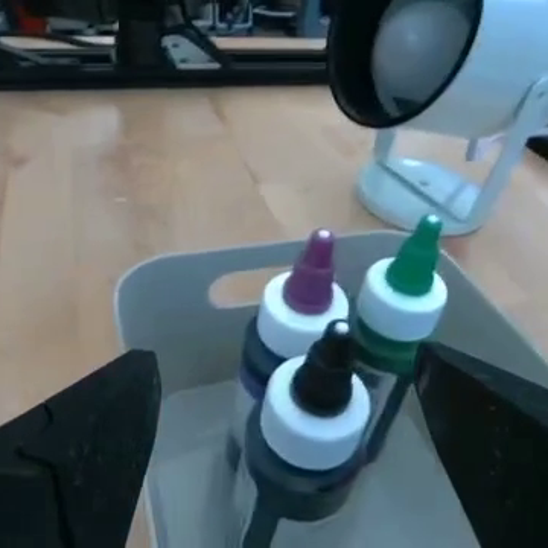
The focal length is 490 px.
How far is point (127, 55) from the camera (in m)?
0.511
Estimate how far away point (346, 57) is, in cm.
32.5
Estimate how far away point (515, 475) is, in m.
0.074
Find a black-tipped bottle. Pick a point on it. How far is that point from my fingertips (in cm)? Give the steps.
Where the fingertips would meet: pixel (291, 360), depth ≈ 10.9 cm
Black-tipped bottle: pixel (303, 458), depth ≈ 12.5 cm
Ahead = object depth − fingertip depth = 12.5 − 10.9 = 1.6 cm
Right of the fingertips ≈ 0.5 cm
Down from the fingertips ≈ 2.8 cm
Distance = √(ahead² + right² + down²) = √(1.6² + 0.5² + 2.8²) = 3.3 cm
